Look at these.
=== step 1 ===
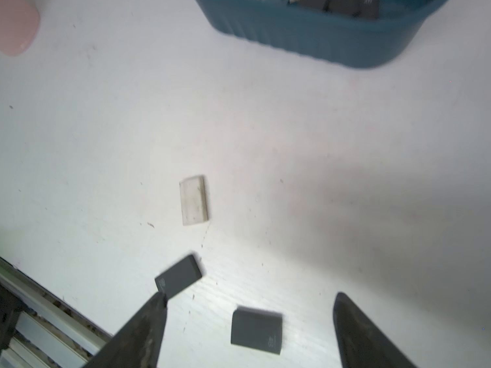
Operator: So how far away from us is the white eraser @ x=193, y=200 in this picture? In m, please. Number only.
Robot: 0.228
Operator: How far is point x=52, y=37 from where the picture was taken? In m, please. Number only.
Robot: 0.353
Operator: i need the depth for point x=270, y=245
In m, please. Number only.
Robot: 0.211
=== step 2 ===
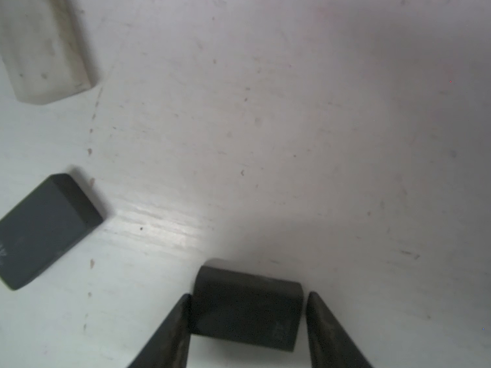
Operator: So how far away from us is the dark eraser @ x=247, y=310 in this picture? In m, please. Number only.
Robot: 0.088
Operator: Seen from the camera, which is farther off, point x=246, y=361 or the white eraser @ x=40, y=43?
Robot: point x=246, y=361
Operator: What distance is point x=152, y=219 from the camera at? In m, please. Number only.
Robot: 0.095
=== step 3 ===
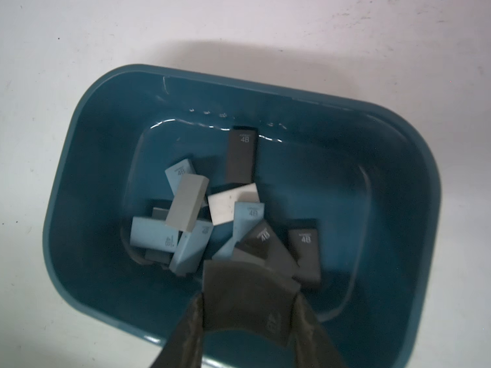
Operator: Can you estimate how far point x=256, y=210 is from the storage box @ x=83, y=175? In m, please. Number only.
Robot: 0.143
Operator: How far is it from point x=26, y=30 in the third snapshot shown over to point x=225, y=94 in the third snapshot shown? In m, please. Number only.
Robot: 0.287
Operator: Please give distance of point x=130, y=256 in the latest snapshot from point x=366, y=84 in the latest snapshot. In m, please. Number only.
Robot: 0.261
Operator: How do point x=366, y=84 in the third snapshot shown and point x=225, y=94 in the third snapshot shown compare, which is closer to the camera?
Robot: point x=225, y=94 in the third snapshot shown
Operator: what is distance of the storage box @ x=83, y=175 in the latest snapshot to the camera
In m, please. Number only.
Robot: 0.179
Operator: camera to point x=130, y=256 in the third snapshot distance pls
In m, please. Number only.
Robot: 0.210
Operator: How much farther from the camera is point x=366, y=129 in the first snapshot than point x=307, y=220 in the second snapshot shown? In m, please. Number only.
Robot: 0.110
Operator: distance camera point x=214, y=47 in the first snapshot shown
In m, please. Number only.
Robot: 0.263
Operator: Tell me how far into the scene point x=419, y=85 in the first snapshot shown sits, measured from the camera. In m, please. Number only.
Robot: 0.197
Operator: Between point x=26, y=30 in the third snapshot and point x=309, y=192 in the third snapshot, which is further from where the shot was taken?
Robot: point x=26, y=30 in the third snapshot
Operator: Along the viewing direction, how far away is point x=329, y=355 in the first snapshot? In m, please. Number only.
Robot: 0.185
